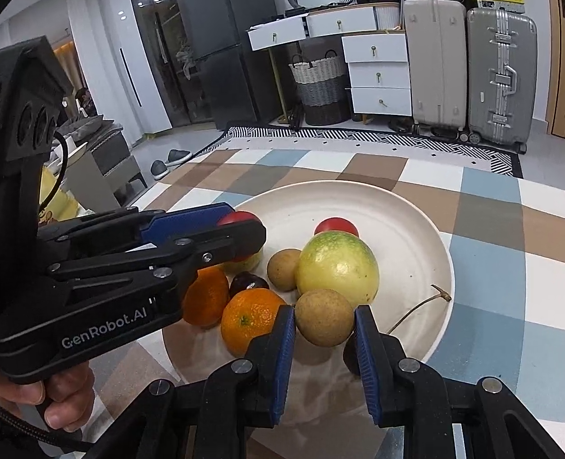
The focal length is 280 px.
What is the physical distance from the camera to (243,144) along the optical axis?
208.1 centimetres

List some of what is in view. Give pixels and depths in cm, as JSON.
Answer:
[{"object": "small brown fruit", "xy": [324, 317], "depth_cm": 11.7}, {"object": "thin stalk", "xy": [419, 307], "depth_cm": 16.6}]

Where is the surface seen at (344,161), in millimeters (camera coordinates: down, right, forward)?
(-92, 81, 355)

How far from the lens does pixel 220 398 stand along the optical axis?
0.206ft

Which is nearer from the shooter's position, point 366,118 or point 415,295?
point 415,295

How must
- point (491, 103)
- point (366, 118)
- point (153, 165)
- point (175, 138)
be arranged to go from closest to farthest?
point (491, 103)
point (366, 118)
point (153, 165)
point (175, 138)

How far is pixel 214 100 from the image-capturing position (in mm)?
2381

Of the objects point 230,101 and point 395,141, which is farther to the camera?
point 230,101

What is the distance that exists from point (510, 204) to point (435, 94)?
1582 millimetres

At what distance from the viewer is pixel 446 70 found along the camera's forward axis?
122.7 centimetres

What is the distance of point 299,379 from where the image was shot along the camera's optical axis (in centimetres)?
16.0

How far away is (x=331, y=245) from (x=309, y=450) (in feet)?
0.417

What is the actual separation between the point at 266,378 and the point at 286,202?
0.218 meters

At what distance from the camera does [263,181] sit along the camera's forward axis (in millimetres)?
369

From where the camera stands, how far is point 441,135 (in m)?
1.450

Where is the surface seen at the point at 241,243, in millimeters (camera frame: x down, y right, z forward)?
(8, -23, 154)

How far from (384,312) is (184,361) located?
0.145 m

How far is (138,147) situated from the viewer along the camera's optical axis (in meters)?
3.424
